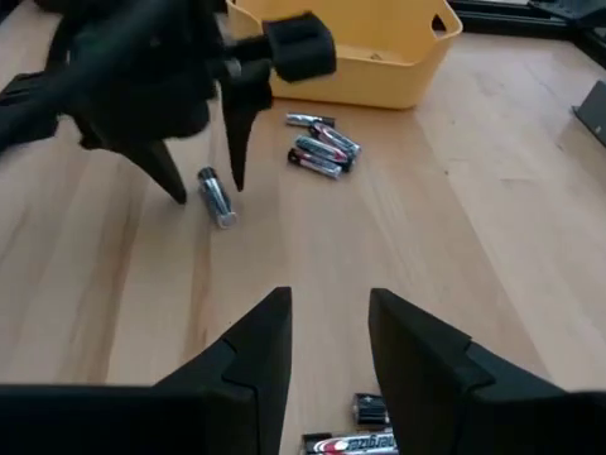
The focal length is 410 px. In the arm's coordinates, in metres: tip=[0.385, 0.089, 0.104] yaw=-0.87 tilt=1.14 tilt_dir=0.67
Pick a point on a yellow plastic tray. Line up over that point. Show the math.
Yellow plastic tray: pixel (390, 48)
Where the gripper would land: (306, 433)
Offset right in the image ≈ 0.100 m
Offset up in the image ≈ 0.395 m
Image right, in the arm's axes = (cos(yaw), sin(yaw)) = (cos(-0.87), sin(-0.87)) = (0.645, -0.764)
Image up, in the arm's axes = (-sin(yaw), cos(yaw)) = (0.764, 0.645)
Move = offset right × image right + offset up × image up = 0.100 × (0.645, -0.764) + 0.395 × (0.764, 0.645) = (0.366, 0.178) m
Goal = tip + move = (0.385, 0.089) + (0.366, 0.178) = (0.751, 0.267) m
Distance to move = √(0.366² + 0.178²) = 0.407 m
Lined up already (within 0.02 m)? 0.407 ≥ 0.02, so no
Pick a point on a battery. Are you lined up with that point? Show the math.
Battery: pixel (301, 158)
Where the gripper would land: (306, 433)
Offset right in the image ≈ 0.000 m
Offset up in the image ≈ 0.197 m
Image right, in the arm's axes = (cos(yaw), sin(yaw)) = (cos(-0.87), sin(-0.87)) = (0.645, -0.764)
Image up, in the arm's axes = (-sin(yaw), cos(yaw)) = (0.764, 0.645)
Move = offset right × image right + offset up × image up = 0.000 × (0.645, -0.764) + 0.197 × (0.764, 0.645) = (0.151, 0.127) m
Goal = tip + move = (0.385, 0.089) + (0.151, 0.127) = (0.536, 0.216) m
Distance to move = √(0.151² + 0.127²) = 0.197 m
Lined up (within 0.02 m)? 0.197 ≥ 0.02, so no
